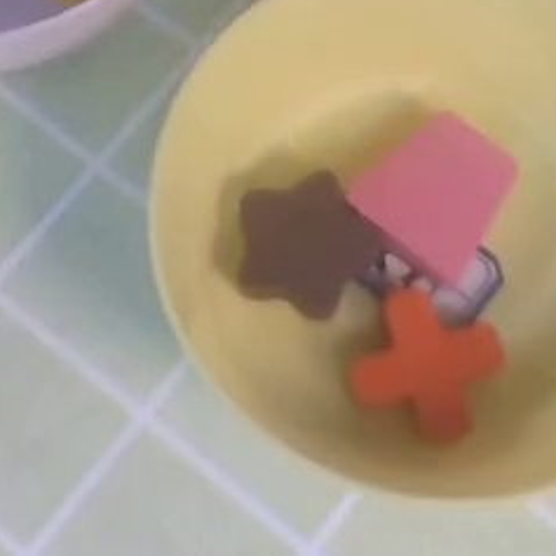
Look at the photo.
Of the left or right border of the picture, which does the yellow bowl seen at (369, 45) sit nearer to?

Right.

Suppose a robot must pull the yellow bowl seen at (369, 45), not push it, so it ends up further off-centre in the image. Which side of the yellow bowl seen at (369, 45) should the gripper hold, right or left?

Right.

